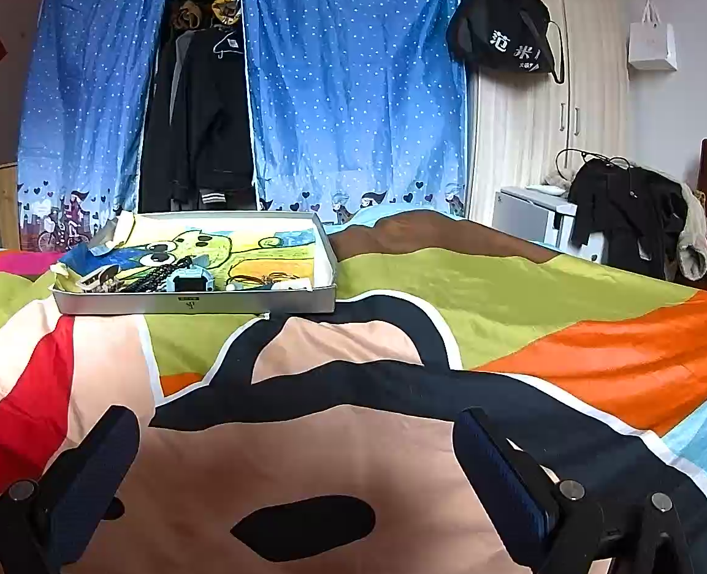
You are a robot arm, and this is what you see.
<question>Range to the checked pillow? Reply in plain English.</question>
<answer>I can't find the checked pillow in this picture.</answer>
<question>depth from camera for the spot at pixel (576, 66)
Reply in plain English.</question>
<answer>The spot at pixel (576, 66) has a depth from the camera of 98.7 centimetres.</answer>
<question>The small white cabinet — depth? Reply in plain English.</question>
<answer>The camera depth at the small white cabinet is 91.2 centimetres.</answer>
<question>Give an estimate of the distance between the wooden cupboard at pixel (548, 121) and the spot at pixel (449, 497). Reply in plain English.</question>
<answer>The straight-line distance between the wooden cupboard at pixel (548, 121) and the spot at pixel (449, 497) is 124.8 centimetres.</answer>
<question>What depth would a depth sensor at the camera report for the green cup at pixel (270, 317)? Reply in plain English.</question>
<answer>I can't find the green cup in this picture.</answer>
